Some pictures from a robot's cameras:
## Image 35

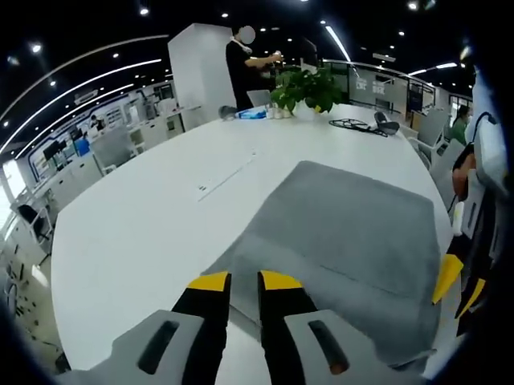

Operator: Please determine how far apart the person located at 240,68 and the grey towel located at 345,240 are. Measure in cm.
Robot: Around 173.6 cm, point to point.
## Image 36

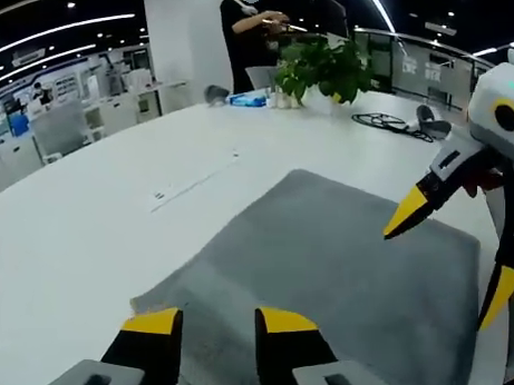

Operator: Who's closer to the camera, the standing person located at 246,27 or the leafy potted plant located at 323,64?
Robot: The nearer one is the leafy potted plant.
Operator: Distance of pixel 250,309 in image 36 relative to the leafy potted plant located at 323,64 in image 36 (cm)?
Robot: About 80.3 cm.
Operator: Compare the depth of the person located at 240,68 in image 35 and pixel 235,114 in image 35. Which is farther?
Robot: It's the person located at 240,68 in image 35.
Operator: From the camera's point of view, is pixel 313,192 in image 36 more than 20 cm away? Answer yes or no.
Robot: yes
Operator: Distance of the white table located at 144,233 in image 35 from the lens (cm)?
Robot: 27.7 cm.
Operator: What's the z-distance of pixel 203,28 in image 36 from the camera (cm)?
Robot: Approximately 271.0 cm.
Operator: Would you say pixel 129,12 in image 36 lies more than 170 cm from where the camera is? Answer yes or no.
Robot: yes
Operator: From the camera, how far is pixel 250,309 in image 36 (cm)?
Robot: Looks like 19.6 cm.
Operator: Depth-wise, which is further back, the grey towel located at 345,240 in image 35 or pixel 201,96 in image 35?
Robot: The farther one is pixel 201,96 in image 35.
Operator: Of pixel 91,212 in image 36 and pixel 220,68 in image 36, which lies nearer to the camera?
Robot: Pixel 91,212 in image 36 is the nearer one.
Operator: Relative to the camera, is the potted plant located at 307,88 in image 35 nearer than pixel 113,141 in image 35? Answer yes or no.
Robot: yes
